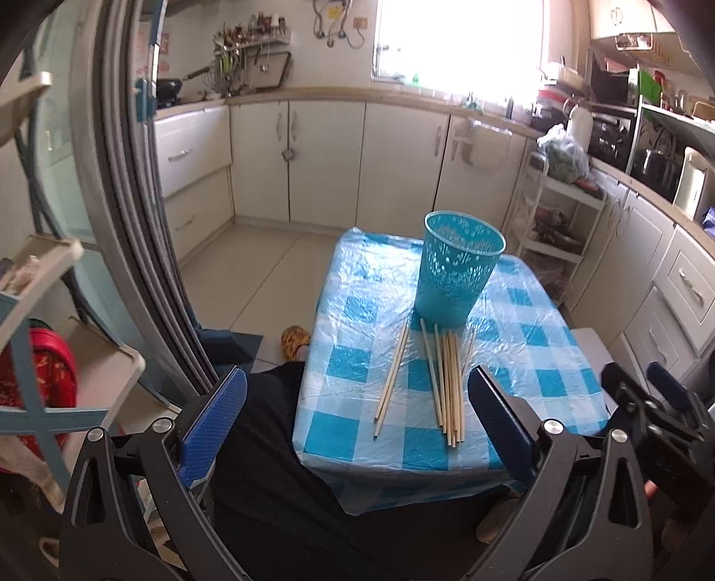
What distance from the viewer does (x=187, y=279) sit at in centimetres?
113.1

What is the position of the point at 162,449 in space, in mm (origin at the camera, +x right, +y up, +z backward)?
(-54, -45, -53)

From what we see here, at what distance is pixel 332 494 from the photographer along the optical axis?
0.868 feet

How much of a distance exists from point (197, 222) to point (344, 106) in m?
0.895

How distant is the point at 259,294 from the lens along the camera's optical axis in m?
1.100

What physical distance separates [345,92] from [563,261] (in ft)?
4.208

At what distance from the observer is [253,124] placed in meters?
1.126

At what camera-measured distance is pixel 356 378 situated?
1.151 ft

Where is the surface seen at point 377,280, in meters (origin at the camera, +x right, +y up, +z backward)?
(0.043, 0.019, -0.523)

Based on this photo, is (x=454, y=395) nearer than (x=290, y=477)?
No

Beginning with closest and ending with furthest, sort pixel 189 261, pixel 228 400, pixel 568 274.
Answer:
1. pixel 228 400
2. pixel 568 274
3. pixel 189 261

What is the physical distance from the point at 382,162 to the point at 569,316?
1.143 metres

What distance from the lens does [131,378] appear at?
227mm

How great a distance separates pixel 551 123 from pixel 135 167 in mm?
1805

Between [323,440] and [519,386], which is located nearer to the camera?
[323,440]

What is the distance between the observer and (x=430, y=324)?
445 mm

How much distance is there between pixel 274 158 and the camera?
123.0 centimetres

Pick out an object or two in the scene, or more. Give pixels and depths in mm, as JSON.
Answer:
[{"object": "upright teal perforated cup", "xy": [460, 266], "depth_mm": 354}, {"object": "blue-and-white checked cloth", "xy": [536, 349], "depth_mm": 406}]
